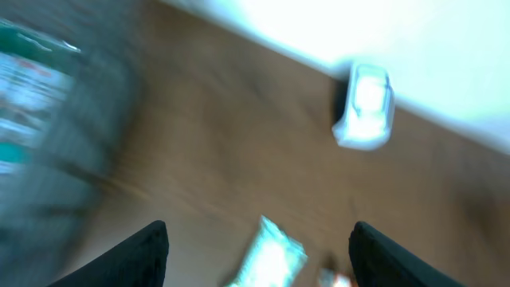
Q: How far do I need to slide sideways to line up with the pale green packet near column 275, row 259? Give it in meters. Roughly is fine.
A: 0.03 meters to the right
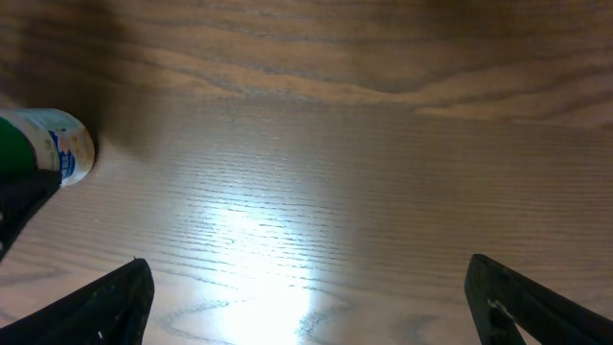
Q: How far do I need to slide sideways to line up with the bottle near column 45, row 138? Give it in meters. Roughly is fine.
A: 0.18 meters to the left
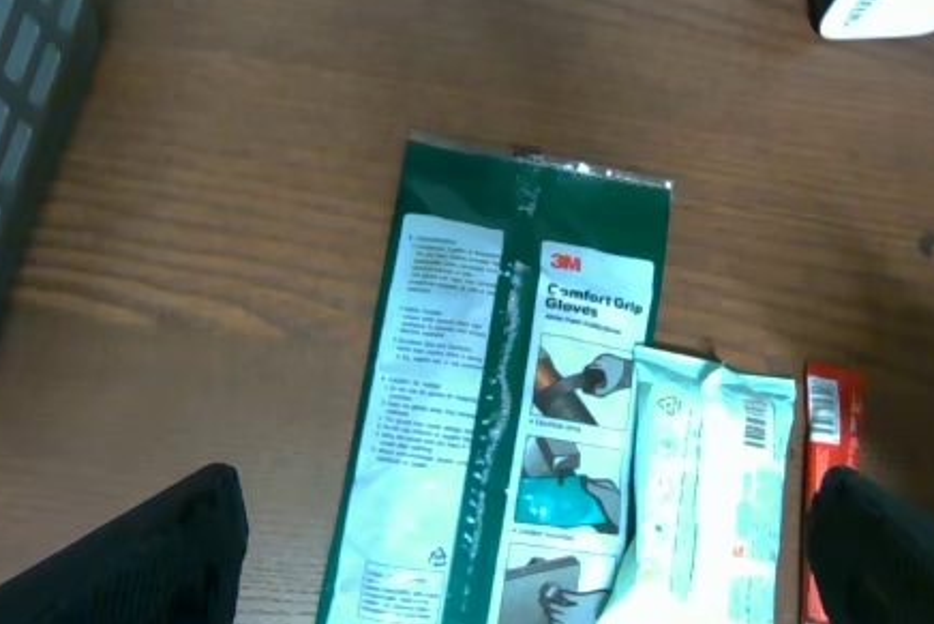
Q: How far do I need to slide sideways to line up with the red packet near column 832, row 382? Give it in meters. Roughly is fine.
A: 0.16 meters to the right
